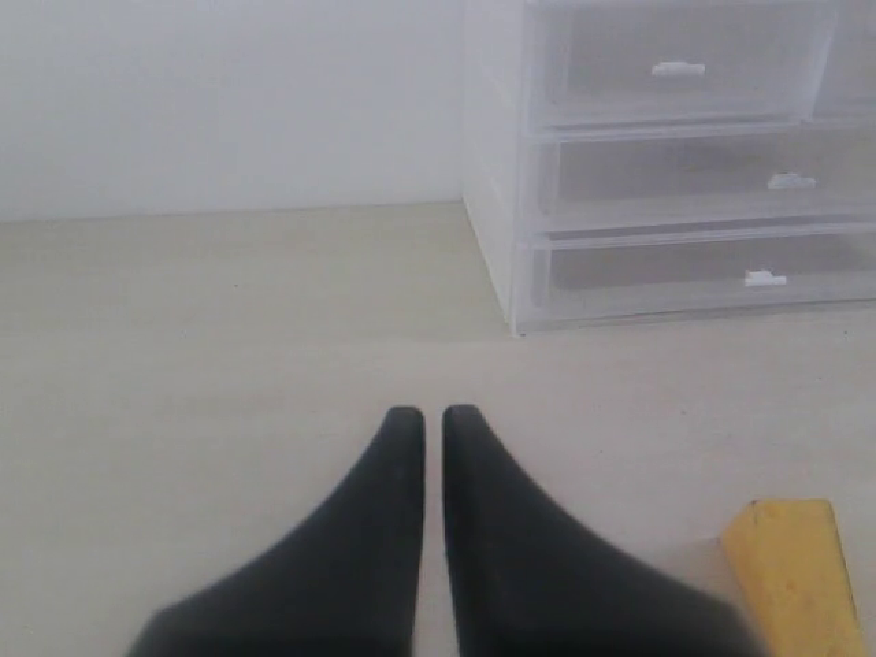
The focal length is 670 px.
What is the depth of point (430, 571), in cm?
31.6
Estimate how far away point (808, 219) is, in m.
0.460
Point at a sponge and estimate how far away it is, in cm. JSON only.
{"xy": [794, 576], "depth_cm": 27.9}
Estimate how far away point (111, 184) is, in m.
0.639
